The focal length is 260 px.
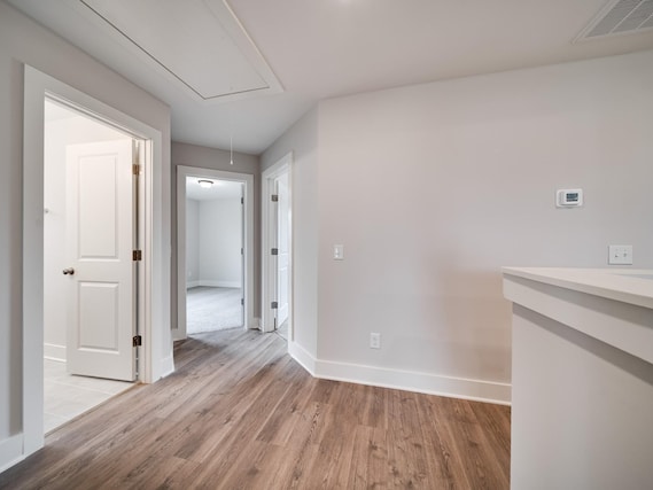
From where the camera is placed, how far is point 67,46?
1.49 metres

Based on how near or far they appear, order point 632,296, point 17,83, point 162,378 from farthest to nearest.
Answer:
point 162,378, point 17,83, point 632,296

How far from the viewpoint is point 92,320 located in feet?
6.85

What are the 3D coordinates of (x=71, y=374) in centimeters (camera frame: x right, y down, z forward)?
(-225, 114, 214)

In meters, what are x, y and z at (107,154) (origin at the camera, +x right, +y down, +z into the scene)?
(-1.87, -0.77, 2.08)

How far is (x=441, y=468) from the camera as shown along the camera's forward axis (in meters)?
1.37

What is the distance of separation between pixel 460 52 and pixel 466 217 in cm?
110

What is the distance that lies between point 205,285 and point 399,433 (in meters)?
6.60

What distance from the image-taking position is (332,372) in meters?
2.26

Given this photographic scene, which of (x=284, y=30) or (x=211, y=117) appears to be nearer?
(x=284, y=30)

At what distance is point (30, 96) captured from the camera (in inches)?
51.6

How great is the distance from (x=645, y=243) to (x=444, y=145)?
4.63ft

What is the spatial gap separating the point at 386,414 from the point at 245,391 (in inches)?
42.1

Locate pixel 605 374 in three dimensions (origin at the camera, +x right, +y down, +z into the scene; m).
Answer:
(0.68, 0.32, 0.68)

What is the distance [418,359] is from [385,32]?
7.43 feet

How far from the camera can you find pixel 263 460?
4.44ft

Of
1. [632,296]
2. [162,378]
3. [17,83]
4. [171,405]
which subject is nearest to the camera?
[632,296]

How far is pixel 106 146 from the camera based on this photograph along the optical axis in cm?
209

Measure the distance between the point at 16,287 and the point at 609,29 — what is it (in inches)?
142

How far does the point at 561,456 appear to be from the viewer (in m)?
0.81

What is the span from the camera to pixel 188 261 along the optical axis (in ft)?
22.1

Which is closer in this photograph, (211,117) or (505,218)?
(505,218)

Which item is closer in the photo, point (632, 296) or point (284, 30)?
point (632, 296)
